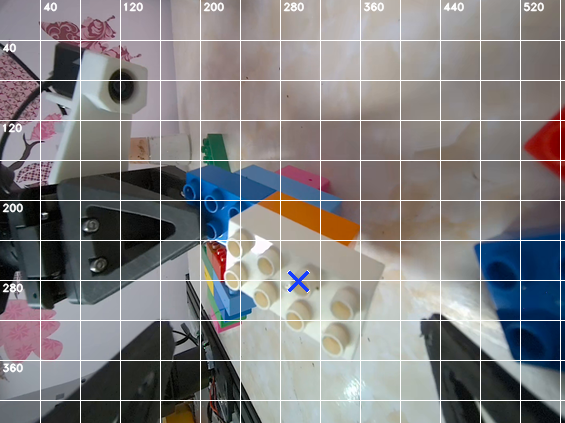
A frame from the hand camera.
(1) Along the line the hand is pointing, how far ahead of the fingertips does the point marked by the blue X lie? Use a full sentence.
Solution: Depth-wise, along the approach, the point marked by the blue X lies in front of the fingers by 0.013 meters.
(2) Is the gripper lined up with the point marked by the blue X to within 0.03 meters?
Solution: yep
